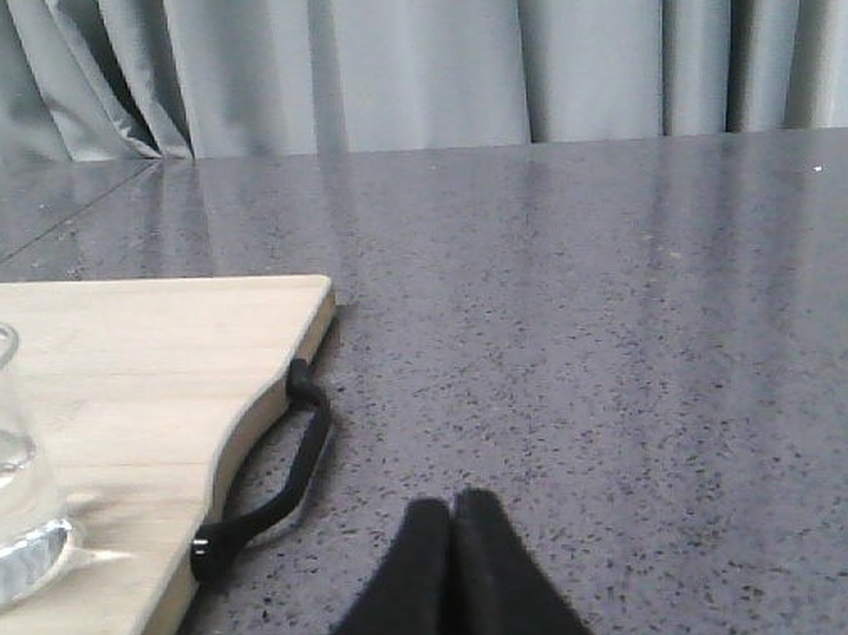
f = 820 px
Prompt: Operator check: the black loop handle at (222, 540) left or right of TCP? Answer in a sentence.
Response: Relative to the gripper, the black loop handle at (222, 540) is on the left.

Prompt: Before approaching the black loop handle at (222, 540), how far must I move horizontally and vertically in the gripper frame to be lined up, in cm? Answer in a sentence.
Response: The in-plane displacement from the gripper axis to the black loop handle at (222, 540) amounts to 6.5 cm to the left and 6.3 cm down.

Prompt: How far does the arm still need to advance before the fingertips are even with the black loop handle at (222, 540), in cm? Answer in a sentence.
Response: Projected onto the approach axis, the distance from the fingertips to the black loop handle at (222, 540) comes to 9.6 cm.

